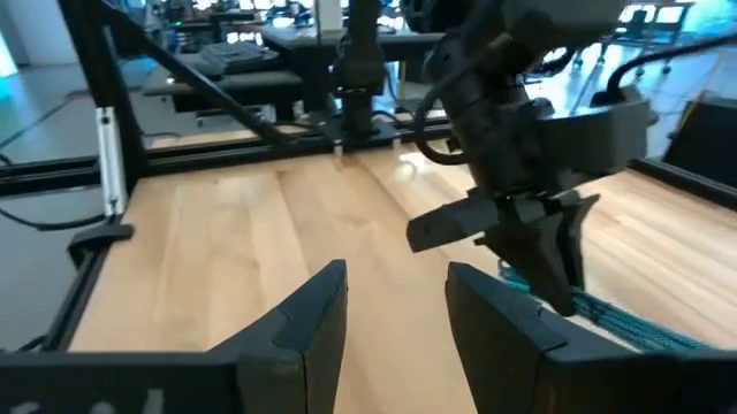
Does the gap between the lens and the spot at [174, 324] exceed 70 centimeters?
No
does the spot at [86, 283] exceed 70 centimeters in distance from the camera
No
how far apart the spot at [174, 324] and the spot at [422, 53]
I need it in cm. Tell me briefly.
Best guess: 88.6 centimeters.
